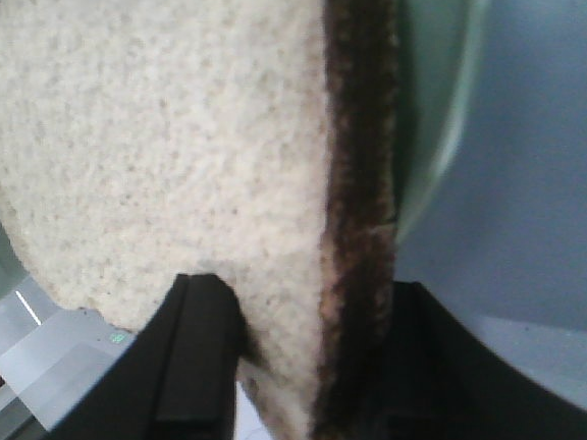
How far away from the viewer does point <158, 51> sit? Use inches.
4 in
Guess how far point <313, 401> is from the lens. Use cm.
10 cm
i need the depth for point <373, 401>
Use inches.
3 in
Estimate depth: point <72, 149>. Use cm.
13 cm
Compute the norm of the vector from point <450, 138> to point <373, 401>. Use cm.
5 cm
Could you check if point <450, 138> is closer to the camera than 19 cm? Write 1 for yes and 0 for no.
1
